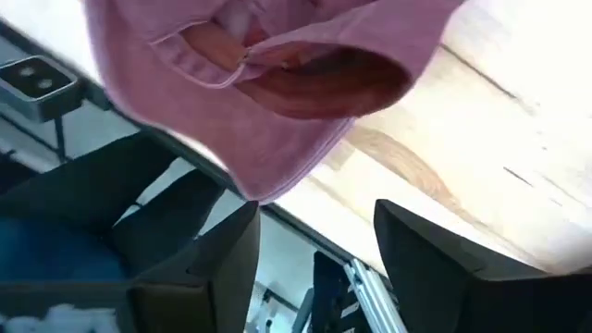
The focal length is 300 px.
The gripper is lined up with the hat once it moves 3.7 cm to the left and 4.2 cm up.
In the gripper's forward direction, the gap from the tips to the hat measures 10.4 cm.
